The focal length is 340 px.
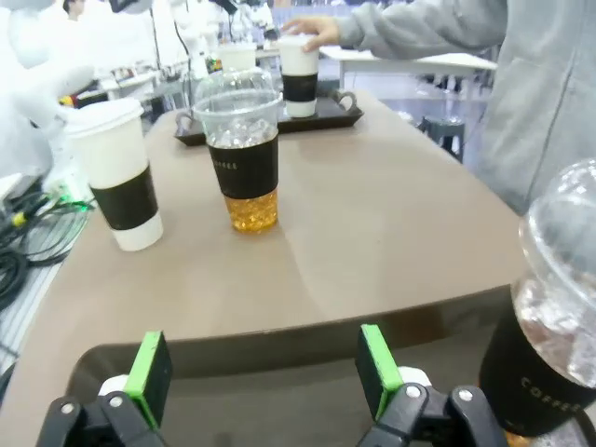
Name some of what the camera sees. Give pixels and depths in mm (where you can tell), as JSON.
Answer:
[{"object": "clear domed cup", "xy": [554, 318]}, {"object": "white cup", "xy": [116, 171], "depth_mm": 309}]

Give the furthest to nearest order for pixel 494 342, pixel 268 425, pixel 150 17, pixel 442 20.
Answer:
1. pixel 150 17
2. pixel 442 20
3. pixel 268 425
4. pixel 494 342

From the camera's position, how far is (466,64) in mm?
1781

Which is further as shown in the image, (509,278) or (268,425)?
(509,278)

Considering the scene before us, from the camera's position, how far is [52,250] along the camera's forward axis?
2.050 ft

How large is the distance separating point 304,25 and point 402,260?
53.5 cm

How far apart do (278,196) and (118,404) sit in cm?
38.9

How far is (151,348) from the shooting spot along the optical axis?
0.10m

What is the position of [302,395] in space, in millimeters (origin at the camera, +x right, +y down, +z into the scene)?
(2, 115, 216)

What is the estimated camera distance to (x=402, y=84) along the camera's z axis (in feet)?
15.46

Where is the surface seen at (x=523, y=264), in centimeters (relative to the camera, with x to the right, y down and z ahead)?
(24.3, 3.6, 30.6)

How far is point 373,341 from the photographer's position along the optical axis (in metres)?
0.11

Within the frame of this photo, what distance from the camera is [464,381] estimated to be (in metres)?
0.21

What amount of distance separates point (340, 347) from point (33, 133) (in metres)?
3.59

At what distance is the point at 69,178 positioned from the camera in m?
0.73

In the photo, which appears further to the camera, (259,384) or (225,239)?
(225,239)

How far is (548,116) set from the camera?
1.150 ft

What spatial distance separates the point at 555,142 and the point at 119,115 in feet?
1.72
